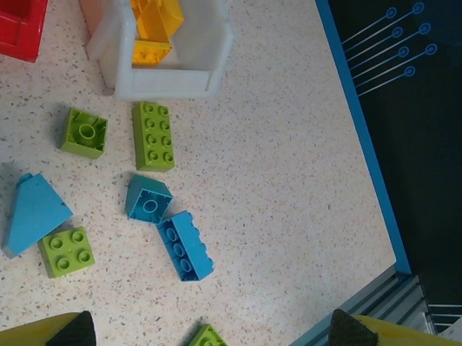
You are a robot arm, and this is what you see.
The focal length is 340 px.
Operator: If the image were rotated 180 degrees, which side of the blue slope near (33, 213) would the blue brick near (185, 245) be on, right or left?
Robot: Left.
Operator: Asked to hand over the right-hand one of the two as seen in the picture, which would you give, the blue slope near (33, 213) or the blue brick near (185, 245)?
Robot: The blue brick.
